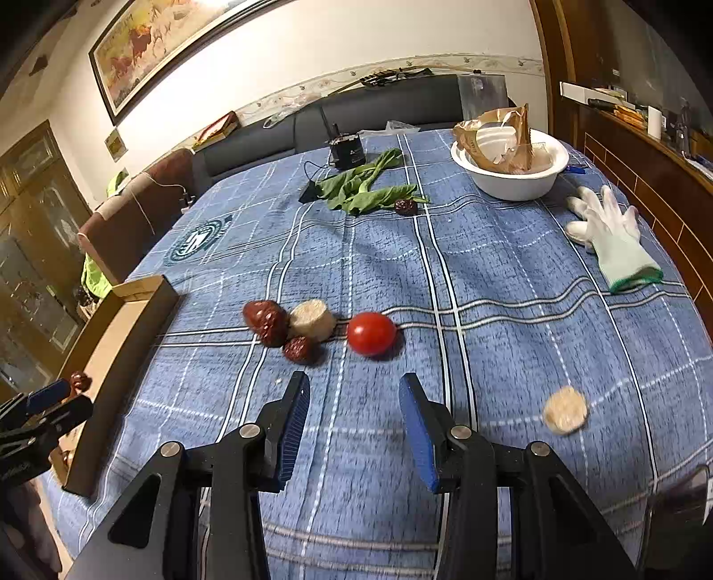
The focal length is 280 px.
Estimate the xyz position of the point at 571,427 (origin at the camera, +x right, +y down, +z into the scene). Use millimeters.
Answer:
(118, 64, 101)

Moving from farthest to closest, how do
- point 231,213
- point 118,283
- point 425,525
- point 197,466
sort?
point 118,283 → point 231,213 → point 425,525 → point 197,466

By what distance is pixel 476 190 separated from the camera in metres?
0.282

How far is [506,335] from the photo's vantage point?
0.531 ft

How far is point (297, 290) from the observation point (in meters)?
0.247

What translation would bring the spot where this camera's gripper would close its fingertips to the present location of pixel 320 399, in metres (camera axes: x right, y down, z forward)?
(-0.022, 0.024, 0.045)

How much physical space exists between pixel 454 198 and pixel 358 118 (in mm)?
1057

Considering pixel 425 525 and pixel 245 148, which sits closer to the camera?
pixel 425 525

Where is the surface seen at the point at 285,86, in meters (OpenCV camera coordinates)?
(-0.376, -1.251, 1.139)

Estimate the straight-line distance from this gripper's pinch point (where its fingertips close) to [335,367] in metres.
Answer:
0.060

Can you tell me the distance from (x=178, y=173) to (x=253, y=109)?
65.9 cm

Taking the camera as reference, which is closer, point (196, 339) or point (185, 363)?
point (185, 363)

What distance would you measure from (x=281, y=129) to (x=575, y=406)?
1.484m

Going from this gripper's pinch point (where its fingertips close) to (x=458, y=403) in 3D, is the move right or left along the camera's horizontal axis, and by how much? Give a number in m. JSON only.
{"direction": "right", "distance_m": 0.061}

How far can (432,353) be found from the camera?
0.168m

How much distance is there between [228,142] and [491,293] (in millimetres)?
1646

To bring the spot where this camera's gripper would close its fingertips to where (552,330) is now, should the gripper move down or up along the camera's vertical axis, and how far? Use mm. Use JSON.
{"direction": "up", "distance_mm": 21}

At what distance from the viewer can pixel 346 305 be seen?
221 mm

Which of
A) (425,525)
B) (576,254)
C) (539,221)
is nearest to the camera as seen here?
(425,525)

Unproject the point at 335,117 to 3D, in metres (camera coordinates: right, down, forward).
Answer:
(-0.078, -0.893, 1.057)

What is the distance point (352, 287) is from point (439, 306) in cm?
7.5

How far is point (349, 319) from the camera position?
212 mm

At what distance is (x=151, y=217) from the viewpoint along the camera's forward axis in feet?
4.245

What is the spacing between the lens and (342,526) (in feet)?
0.371

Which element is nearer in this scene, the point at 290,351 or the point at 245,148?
the point at 290,351

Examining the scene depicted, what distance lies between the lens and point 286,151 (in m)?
1.211

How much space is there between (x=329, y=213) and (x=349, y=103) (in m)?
1.075
